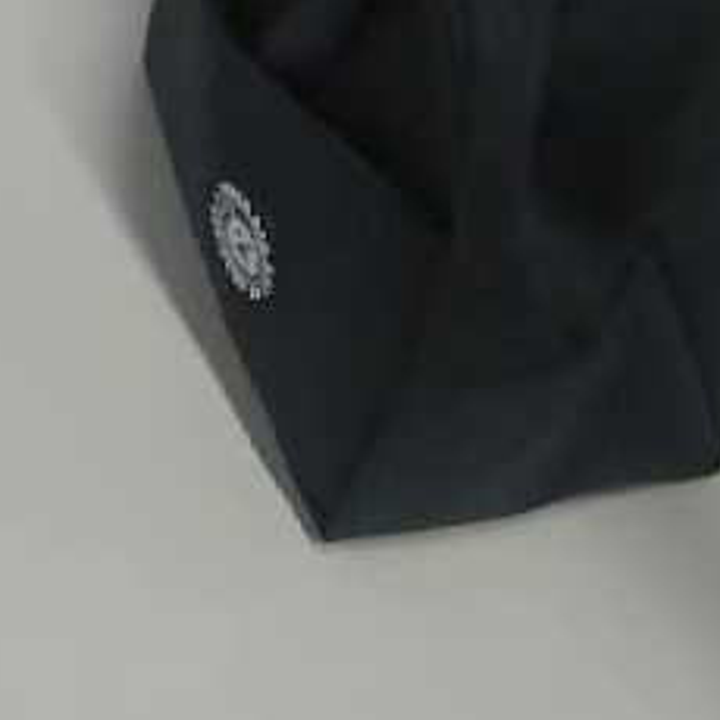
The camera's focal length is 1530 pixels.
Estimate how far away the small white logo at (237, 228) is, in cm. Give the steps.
Real span: about 3.3 cm
Edges: (222, 182), (260, 298)
Span in the image = sqrt((260 - 222)^2 + (298 - 182)^2) = 122 px
Depth = focal length * real span / span in the image = 1530 * 3.3 / 122 = 41.4 cm
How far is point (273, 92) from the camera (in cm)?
38.1
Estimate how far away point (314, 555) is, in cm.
42.1
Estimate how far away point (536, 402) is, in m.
0.384
